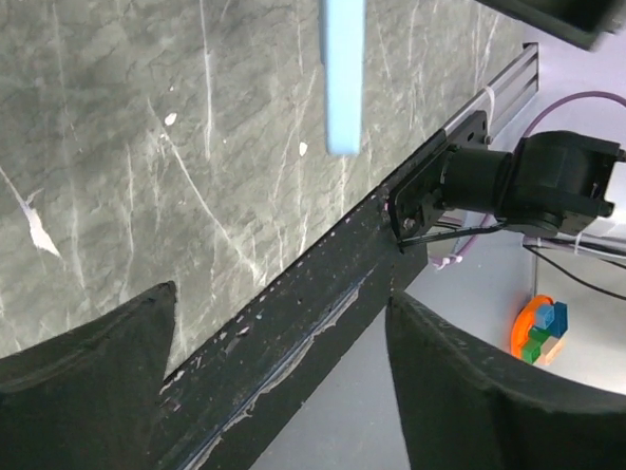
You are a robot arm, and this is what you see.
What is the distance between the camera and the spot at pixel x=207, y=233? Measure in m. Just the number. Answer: 0.274
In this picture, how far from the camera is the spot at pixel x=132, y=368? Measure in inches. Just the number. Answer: 4.3
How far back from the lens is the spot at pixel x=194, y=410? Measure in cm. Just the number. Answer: 29.2
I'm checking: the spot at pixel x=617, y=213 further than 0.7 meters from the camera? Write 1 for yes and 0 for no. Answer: 0
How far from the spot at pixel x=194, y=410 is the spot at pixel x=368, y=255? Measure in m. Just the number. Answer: 0.198
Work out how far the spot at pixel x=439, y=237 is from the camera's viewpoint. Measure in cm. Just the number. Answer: 47.4
